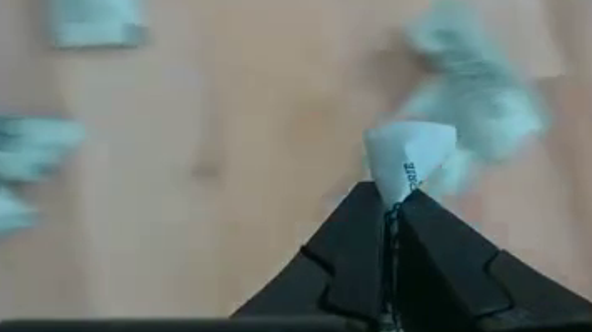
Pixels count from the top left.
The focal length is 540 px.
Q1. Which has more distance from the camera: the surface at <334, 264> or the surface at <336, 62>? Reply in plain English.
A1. The surface at <336, 62> is the farther one.

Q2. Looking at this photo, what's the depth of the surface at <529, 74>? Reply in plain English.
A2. Close to 19.4 cm.

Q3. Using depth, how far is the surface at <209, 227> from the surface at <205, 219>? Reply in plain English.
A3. Just about 0.3 cm.

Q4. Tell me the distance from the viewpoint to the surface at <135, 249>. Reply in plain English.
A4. It's about 18.5 cm away.

